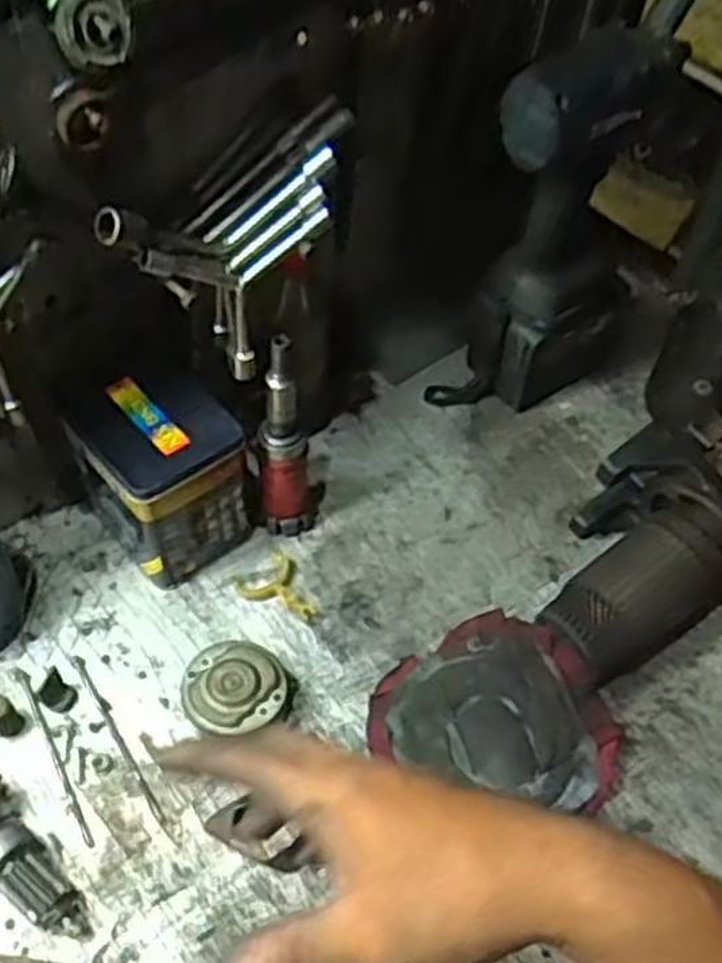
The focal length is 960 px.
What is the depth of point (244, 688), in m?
0.661
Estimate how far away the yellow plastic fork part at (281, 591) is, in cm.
73.2
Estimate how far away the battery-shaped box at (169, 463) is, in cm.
71.8
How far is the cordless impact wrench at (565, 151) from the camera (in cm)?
73.5
